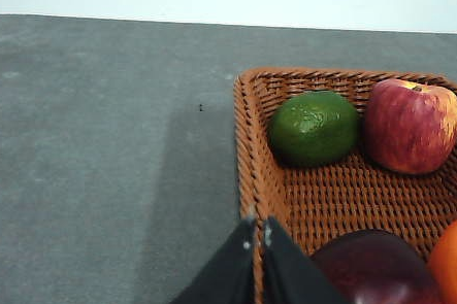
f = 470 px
(1) Before the grasp: does the green fruit at column 313, row 128 fit within a 1.5 inches grip aperture? (yes/no)
Solution: no
(2) Estimate how far the red-yellow apple at column 411, row 117 lies from the green fruit at column 313, row 128 in the physical scene.
Solution: about 2.8 inches
